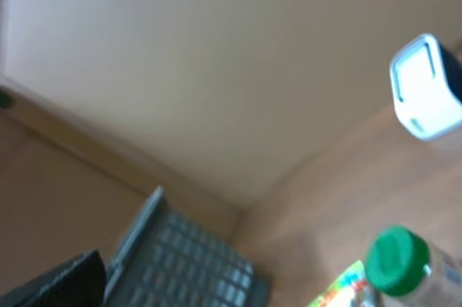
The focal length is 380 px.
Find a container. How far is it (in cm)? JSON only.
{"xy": [414, 273], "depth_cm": 34.1}
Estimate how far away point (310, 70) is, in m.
0.746
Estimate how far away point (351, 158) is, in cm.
75.7
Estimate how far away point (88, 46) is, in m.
0.848
